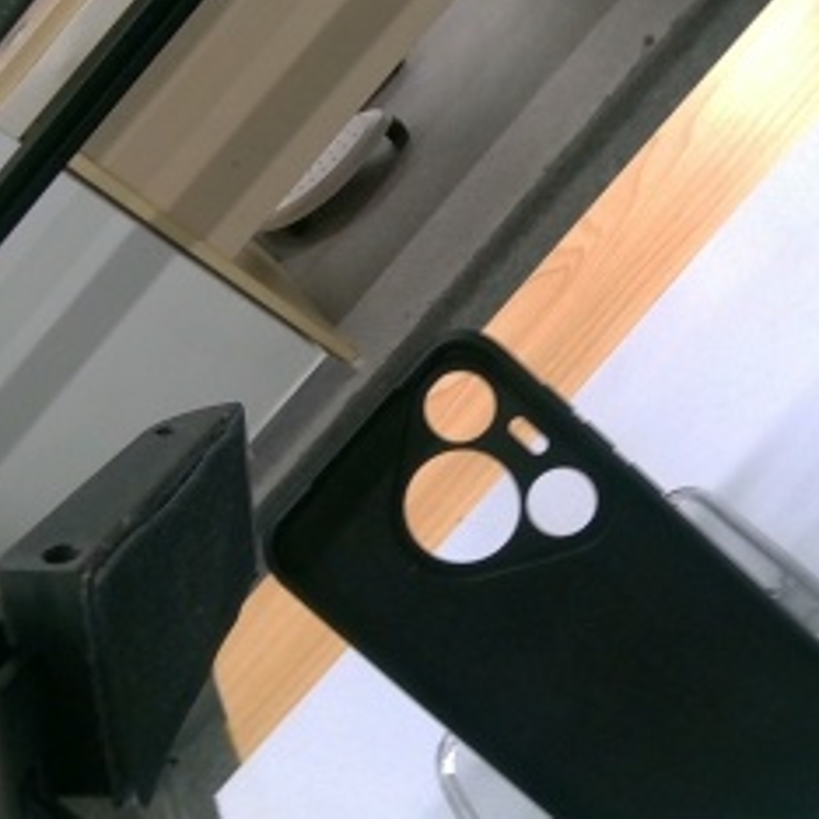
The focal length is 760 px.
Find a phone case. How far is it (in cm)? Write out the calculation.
Pixel: (596, 649)
Edge pixels: (500, 767), (703, 540)
Span in pixels = √((703 − 500)² + (767 − 540)²) = 305 px
Actual span ≈ 7.8 cm
Distance = focal length × actual span / span in pixels = 760 × 7.8 / 305 = 19.4 cm
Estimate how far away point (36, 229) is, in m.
1.096
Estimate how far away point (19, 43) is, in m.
1.032
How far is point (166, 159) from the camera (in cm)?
116.4
